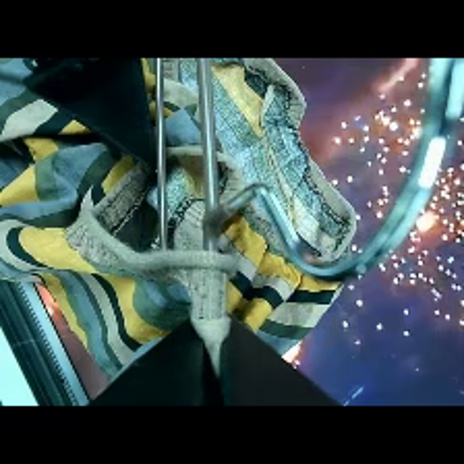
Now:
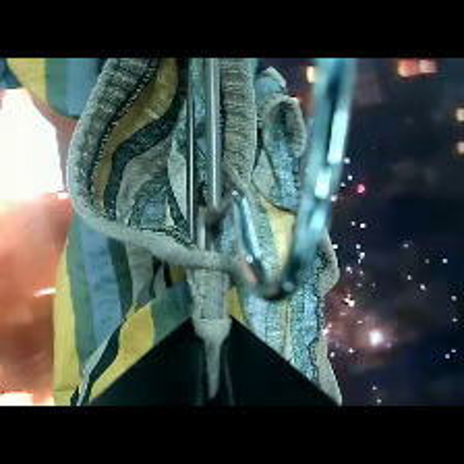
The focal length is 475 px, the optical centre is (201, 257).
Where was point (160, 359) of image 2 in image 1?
on the gripper
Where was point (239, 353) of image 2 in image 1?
on the gripper
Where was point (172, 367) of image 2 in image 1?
on the gripper
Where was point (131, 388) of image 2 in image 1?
on the gripper
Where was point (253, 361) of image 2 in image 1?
on the gripper
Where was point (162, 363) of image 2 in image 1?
on the gripper
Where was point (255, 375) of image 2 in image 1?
on the gripper
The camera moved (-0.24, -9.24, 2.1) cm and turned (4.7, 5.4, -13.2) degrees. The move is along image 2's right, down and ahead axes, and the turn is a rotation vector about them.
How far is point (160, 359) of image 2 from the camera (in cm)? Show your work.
Match in image 1: it moves with the camera, so can't triangulate
Depth by eye: about 15.0 cm
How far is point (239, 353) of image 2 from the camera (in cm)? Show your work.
Match in image 1: it moves with the camera, so can't triangulate
Depth by eye: about 15.8 cm
